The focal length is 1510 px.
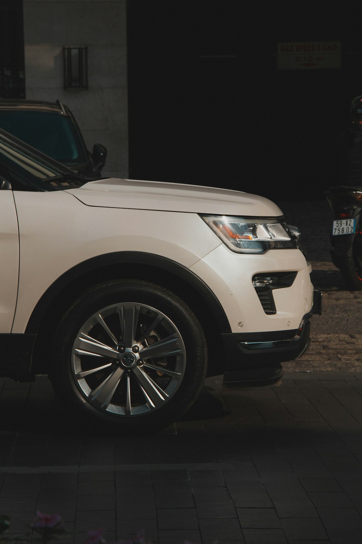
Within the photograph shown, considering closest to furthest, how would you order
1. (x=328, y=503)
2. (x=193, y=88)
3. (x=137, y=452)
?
(x=328, y=503), (x=137, y=452), (x=193, y=88)

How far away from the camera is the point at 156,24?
95.7ft

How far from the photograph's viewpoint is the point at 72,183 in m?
8.83

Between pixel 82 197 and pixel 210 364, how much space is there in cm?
126

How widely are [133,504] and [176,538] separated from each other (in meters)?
0.63

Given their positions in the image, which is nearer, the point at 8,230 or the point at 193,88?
the point at 8,230

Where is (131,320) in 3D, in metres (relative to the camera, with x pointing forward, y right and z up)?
(8.12, -0.27, -0.26)

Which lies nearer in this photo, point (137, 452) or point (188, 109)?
point (137, 452)

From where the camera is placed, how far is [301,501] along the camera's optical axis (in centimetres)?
660

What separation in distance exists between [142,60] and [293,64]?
2924 mm

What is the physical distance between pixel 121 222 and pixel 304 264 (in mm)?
1185

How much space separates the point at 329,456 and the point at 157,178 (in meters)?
22.4

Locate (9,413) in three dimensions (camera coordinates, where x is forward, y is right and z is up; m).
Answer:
(9.09, -1.03, -0.85)

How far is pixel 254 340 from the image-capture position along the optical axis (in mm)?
8164

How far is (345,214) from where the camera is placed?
602 inches

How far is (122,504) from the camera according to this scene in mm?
6540

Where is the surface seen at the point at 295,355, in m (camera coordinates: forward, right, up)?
(8.38, 0.63, -0.46)

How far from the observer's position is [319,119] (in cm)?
2975

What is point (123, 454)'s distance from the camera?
25.6ft

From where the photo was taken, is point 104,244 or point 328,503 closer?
point 328,503

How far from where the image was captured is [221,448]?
7.91 meters

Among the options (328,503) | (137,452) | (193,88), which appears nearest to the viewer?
(328,503)

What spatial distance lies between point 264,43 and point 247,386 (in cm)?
2168
